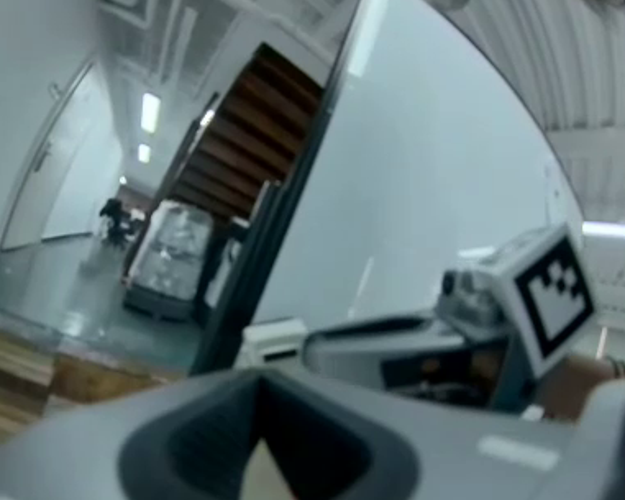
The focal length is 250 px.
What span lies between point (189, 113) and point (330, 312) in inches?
132.78

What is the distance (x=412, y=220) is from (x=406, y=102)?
18.4 centimetres

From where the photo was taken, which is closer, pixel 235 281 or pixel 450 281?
pixel 450 281

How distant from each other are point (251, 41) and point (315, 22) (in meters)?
0.521

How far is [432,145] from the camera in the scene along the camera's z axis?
36.9 cm

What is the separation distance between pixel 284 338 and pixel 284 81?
2.228m

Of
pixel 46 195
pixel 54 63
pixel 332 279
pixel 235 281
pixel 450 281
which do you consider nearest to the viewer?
pixel 450 281

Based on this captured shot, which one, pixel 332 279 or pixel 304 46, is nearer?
pixel 332 279

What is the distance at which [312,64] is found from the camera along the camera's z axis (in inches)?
68.14

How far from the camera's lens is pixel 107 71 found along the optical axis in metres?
1.745

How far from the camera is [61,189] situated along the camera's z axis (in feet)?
6.369

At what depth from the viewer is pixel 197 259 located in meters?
2.065

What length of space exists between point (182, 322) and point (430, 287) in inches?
86.38

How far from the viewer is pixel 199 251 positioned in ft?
6.808

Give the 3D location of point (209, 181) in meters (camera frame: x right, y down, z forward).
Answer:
(-0.987, -0.682, 2.207)

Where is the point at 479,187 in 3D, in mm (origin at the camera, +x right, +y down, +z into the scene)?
(302, -108, 413)

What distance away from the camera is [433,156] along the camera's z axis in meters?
0.368

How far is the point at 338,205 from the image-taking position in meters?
0.298

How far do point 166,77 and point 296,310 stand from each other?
116.57 inches

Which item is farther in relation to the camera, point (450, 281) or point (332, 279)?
point (332, 279)

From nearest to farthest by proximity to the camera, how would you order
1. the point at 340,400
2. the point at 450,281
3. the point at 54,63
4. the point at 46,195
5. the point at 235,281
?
the point at 340,400
the point at 450,281
the point at 235,281
the point at 54,63
the point at 46,195

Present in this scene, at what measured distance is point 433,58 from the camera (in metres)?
0.392

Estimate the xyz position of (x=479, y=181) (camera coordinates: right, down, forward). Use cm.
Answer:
(30.4, -12.0, 41.4)
